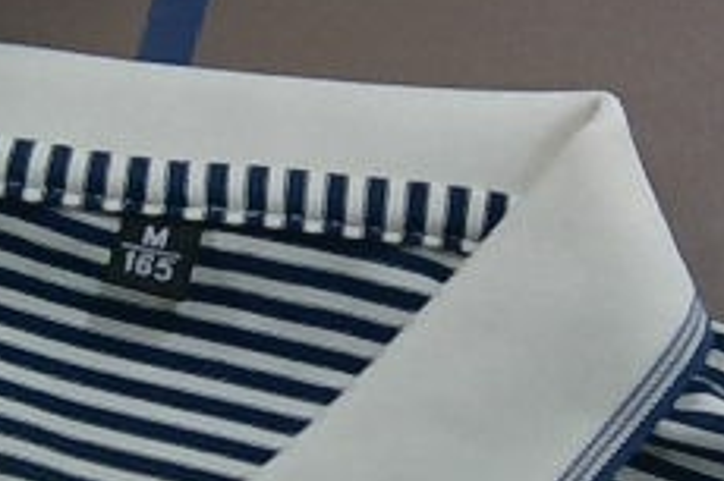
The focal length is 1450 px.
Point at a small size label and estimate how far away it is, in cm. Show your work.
Pixel: (152, 259)
Edges: (114, 243), (193, 264)
Size in pixels = sqrt((193 - 114)^2 + (264 - 243)^2) = 82 px
True size ≈ 1.4 cm
Depth = focal length * true size / size in pixels = 1450 * 1.4 / 82 = 24.8 cm
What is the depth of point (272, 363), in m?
0.246
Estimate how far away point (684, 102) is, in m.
0.253
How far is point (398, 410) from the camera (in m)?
0.236
